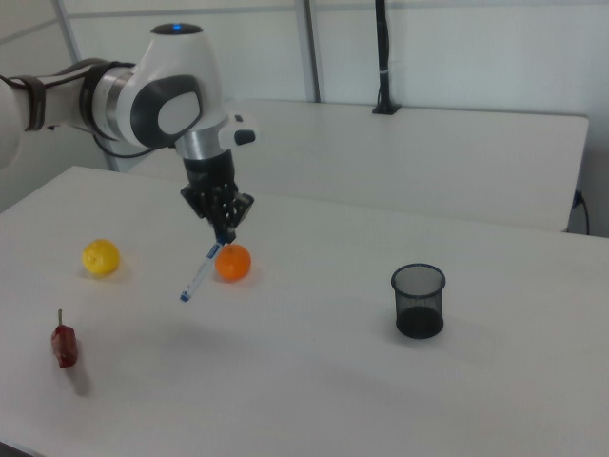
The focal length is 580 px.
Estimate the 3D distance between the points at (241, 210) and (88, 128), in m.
0.255
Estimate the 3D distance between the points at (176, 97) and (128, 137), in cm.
8.0
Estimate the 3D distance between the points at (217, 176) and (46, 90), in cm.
26.3
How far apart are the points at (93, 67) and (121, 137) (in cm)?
10.8
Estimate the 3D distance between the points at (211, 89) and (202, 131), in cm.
6.1
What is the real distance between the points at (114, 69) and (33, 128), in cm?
12.8
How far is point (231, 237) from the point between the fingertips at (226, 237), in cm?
2.2
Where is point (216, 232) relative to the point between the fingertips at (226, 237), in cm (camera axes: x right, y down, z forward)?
-1.6, -0.8, -1.3
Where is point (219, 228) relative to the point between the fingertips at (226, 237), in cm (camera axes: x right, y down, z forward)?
-1.1, -1.5, -1.4
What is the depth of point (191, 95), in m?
0.754
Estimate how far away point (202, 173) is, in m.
0.867
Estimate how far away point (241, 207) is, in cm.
90.1
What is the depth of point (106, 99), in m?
0.731
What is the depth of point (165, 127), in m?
0.734
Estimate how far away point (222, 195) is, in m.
0.911
